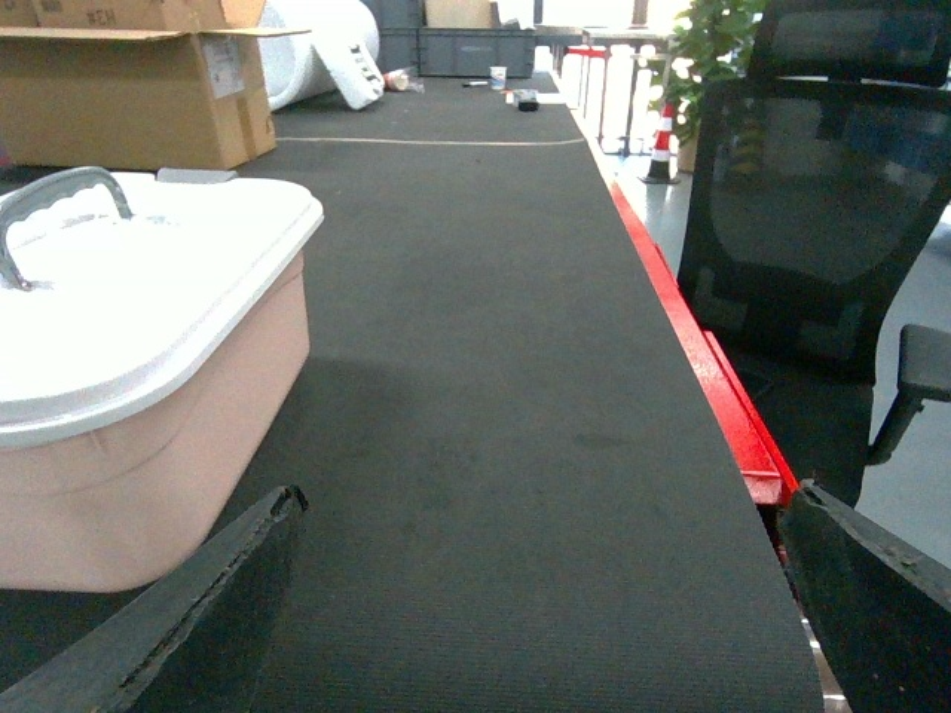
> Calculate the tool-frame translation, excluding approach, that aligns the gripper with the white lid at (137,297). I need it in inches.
7.7 to the left, 2.1 down
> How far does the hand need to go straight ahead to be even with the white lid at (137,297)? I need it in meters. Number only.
0.211
